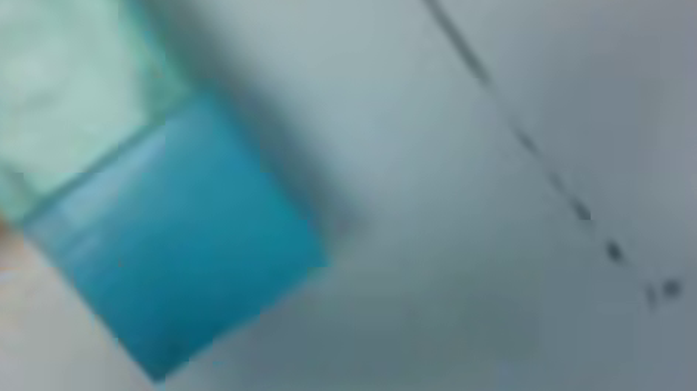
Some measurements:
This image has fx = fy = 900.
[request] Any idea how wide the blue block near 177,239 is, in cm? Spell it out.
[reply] four centimetres
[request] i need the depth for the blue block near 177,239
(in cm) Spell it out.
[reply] sixteen centimetres
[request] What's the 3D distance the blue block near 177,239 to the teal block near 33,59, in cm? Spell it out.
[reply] four centimetres
